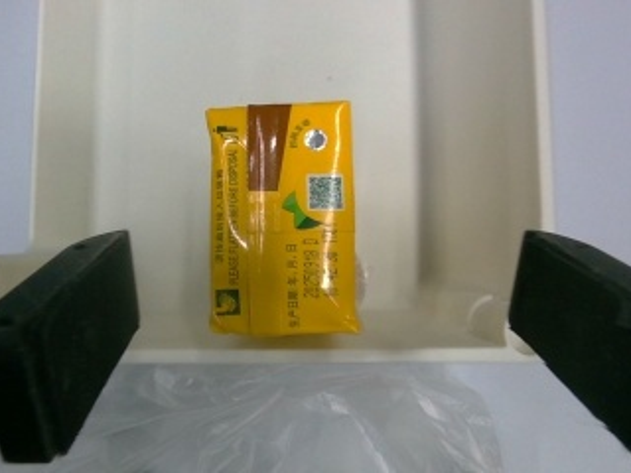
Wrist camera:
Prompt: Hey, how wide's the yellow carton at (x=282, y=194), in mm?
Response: Around 37 mm, I'd say.

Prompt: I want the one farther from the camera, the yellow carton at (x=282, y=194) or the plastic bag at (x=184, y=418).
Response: The farther one is the plastic bag.

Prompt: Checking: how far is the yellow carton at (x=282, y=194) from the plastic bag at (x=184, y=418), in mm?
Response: The distance is about 141 mm.

